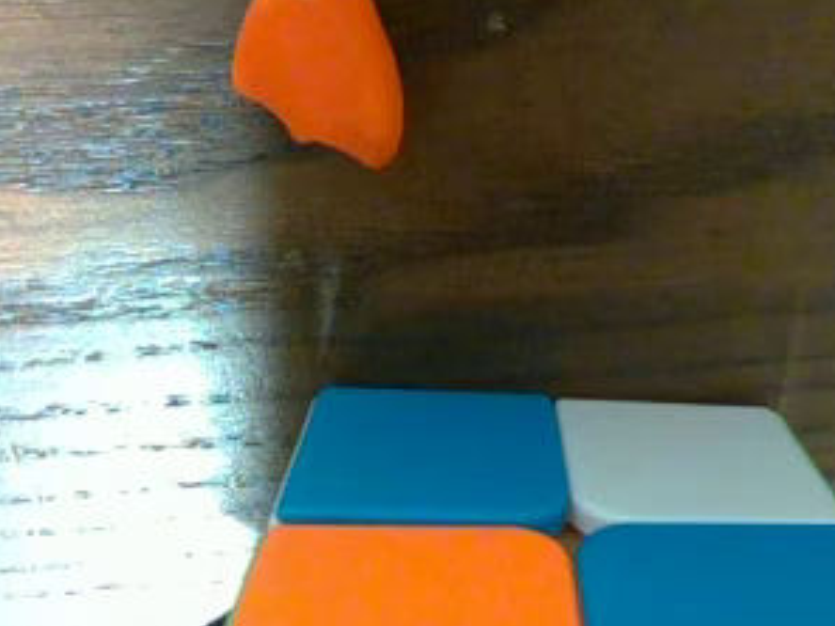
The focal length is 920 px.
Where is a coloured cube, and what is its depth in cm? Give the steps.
Location: (669, 461)
Edge pixels: (567, 466), (807, 459)
Size in pixels = sqrt((807 - 567)^2 + (466 - 459)^2) = 240 px
Physical size ≈ 2.4 cm
Depth = focal length * physical size / size in pixels = 920 * 2.4 / 240 = 9.2 cm
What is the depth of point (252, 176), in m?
0.088
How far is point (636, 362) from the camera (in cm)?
9.8
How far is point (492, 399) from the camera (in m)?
0.097
